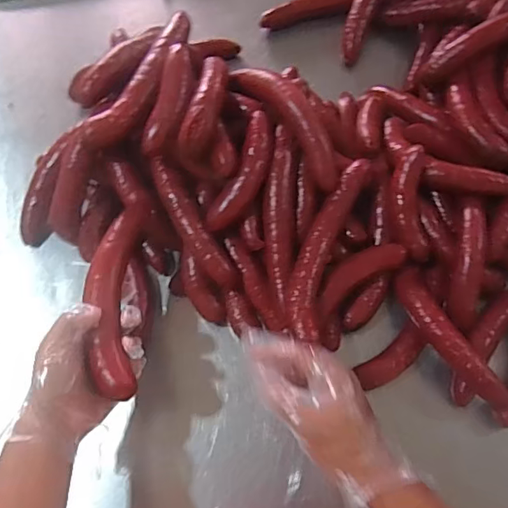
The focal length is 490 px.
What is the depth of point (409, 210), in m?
0.662
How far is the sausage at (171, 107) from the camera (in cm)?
63.0
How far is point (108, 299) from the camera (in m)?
0.550
